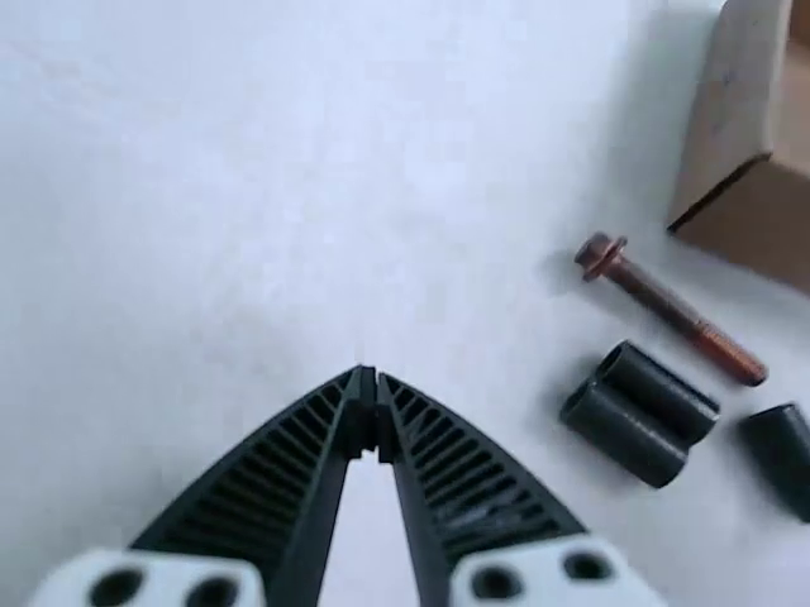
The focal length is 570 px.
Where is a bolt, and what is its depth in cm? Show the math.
Position in the image: (668, 307)
Edges: (583, 244), (764, 364)
Apparent size = sqrt((764 - 583)^2 + (364 - 244)^2) = 217 px
True size: about 7.1 cm
Distance from the camera = focal length * true size / apparent size = 570 * 7.1 / 217 = 18.6 cm
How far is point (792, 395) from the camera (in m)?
0.194
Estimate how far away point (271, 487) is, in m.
0.093
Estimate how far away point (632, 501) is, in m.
0.171
